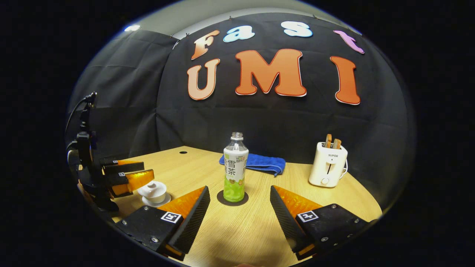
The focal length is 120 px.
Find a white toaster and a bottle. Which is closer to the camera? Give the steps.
White toaster: pixel (328, 165), depth ≈ 28.8 cm
Bottle: pixel (235, 168), depth ≈ 25.2 cm
Comparison: 25.2 < 28.8
Answer: bottle
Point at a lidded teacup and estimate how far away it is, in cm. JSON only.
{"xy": [153, 191], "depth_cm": 19.7}
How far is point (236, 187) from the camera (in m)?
0.265
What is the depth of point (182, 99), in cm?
72.6
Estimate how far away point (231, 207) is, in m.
0.257
